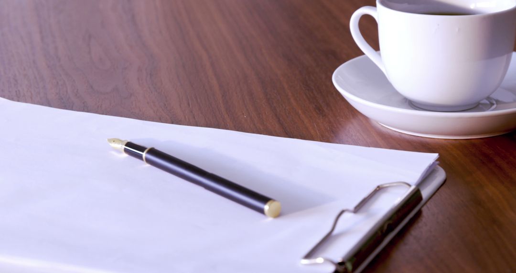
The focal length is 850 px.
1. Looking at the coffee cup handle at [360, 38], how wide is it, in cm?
2.0 cm
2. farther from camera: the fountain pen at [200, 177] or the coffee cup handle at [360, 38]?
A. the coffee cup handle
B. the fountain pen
A
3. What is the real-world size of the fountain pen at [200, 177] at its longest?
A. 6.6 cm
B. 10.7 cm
B
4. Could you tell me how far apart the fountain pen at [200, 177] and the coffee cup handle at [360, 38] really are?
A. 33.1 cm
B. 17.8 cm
B
